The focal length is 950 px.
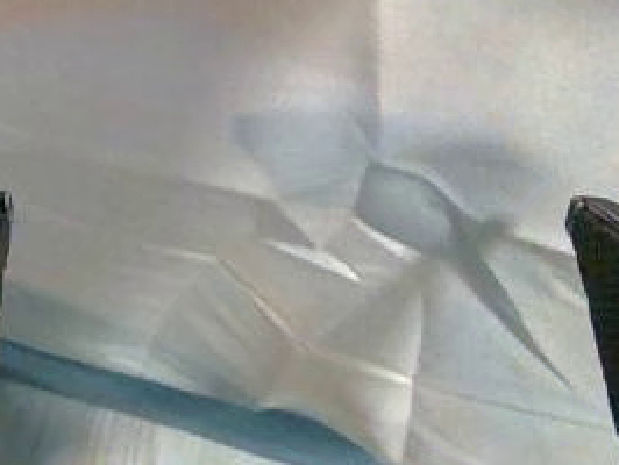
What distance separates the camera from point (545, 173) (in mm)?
138

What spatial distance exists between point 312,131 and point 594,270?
5.6 cm

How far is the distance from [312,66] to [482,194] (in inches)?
1.42

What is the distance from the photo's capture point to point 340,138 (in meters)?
0.15

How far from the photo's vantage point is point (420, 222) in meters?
0.17

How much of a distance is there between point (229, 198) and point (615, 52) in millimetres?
86

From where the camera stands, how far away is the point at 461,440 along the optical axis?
22.7 cm

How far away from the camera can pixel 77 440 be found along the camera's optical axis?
557 mm

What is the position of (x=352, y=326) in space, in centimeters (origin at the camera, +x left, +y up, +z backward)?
(-0.9, -2.0, -20.6)

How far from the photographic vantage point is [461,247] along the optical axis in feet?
0.55

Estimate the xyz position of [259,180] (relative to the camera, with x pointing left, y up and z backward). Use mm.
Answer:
(9, 10, -171)

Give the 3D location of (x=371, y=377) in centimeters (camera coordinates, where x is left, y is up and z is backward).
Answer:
(-1.4, -3.3, -22.1)

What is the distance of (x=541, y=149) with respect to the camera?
0.13 meters

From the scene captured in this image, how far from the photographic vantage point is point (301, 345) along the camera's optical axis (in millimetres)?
221

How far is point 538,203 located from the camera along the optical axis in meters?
0.14
